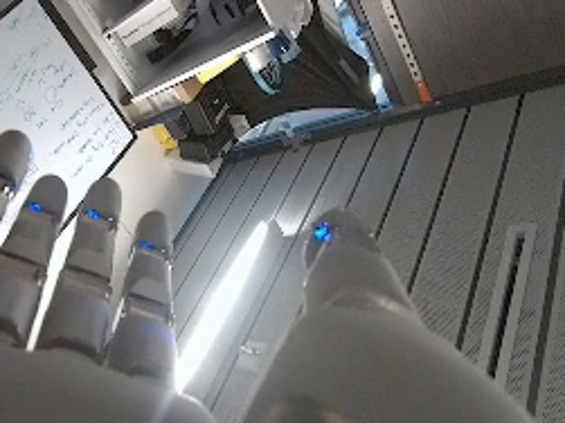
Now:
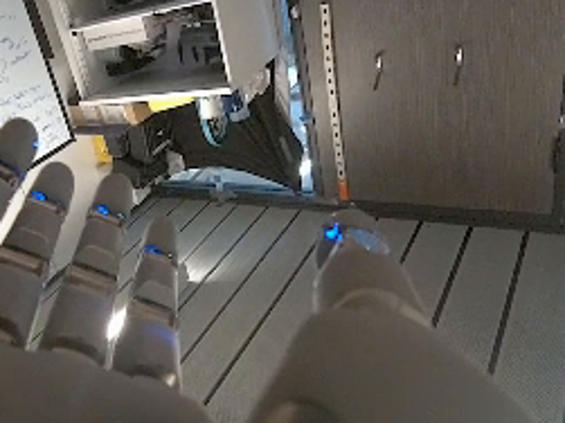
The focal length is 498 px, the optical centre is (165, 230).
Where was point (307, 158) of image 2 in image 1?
[374, 72]
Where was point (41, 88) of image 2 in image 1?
[93, 100]
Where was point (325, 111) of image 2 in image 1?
[380, 16]
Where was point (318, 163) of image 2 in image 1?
[388, 72]
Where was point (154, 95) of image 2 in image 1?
[200, 66]
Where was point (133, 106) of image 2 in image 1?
[183, 85]
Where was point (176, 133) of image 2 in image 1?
[232, 95]
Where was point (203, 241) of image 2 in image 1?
[289, 192]
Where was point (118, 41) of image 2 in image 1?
[151, 28]
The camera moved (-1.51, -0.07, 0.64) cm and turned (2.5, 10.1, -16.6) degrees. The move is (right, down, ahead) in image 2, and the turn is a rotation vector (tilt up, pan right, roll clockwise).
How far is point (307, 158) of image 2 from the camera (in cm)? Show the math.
In image 1: (374, 72)
Lens distortion: small, but non-square pixels can throw off triangulation
Estimated depth: about 268.1 cm
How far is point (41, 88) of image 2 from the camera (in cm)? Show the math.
In image 1: (93, 100)
Lens distortion: small, but non-square pixels can throw off triangulation
Estimated depth: about 232.5 cm
